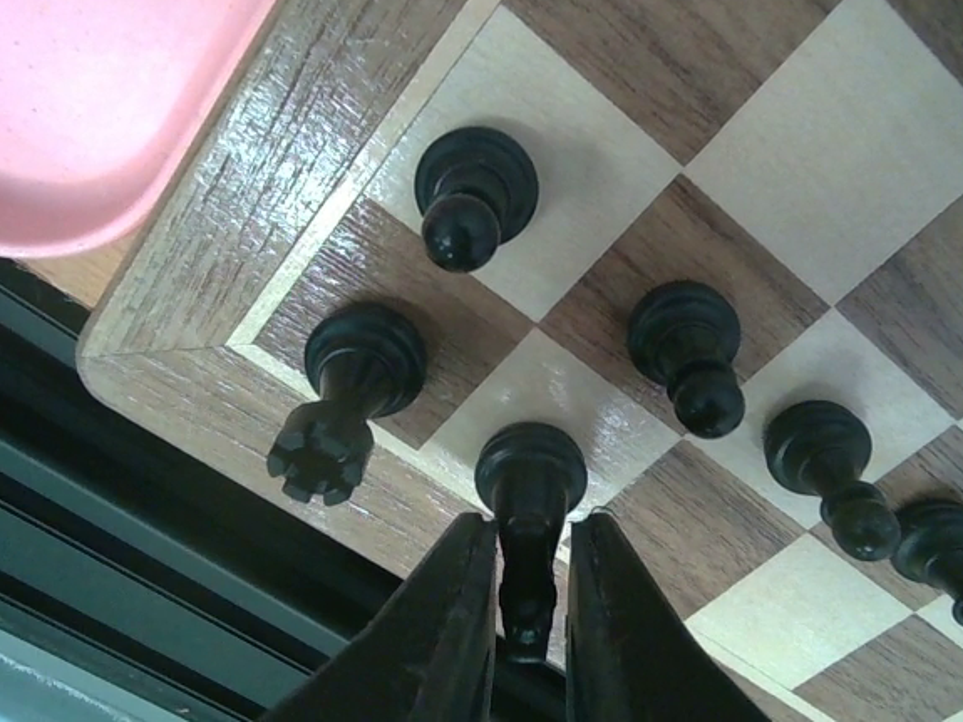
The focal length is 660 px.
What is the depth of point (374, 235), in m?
0.09
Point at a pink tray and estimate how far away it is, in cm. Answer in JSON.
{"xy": [128, 17], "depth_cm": 9.9}
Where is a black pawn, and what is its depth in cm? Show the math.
Location: (818, 444)
Edges: (782, 412), (898, 535)
Size in the image = √((898 − 782)² + (535 − 412)²) = 169 px
True size ≈ 2.3 cm
Distance from the camera = focal length × true size / size in the image = 660 × 2.3 / 169 = 9.0 cm
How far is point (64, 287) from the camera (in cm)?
12.1
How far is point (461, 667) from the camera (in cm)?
6.4
